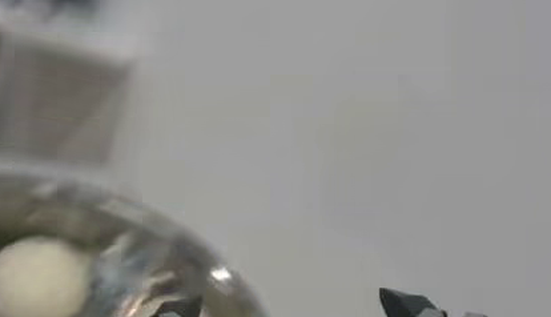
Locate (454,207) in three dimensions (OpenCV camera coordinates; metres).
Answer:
(0.181, 0.049, 0.441)

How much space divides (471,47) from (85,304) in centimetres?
43.8

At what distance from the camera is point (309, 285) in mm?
536

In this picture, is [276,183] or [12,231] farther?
[276,183]

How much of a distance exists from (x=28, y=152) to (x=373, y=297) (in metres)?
0.987

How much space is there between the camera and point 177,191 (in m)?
0.739

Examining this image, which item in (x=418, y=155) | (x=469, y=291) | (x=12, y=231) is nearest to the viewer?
(x=12, y=231)

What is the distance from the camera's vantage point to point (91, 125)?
3.119ft

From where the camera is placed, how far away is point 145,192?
79.5 cm

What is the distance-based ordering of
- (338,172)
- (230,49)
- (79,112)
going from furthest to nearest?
(79,112), (230,49), (338,172)

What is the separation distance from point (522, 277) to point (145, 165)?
63.0cm

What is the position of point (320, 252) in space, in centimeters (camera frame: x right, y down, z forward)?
(5.5, 11.6, 53.6)

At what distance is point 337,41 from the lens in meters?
0.574

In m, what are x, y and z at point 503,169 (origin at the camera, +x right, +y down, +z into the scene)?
(0.218, 0.011, 0.419)

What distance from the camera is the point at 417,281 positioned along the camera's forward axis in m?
0.450

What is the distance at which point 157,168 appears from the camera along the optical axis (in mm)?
784

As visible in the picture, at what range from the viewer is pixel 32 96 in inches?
44.98

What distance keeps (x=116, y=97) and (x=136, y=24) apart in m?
0.150

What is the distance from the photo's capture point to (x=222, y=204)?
66.2 cm

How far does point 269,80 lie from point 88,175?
1.446 feet

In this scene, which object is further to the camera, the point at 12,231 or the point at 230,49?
the point at 230,49

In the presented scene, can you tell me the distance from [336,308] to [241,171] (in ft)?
0.801

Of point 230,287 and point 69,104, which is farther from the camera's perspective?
point 69,104
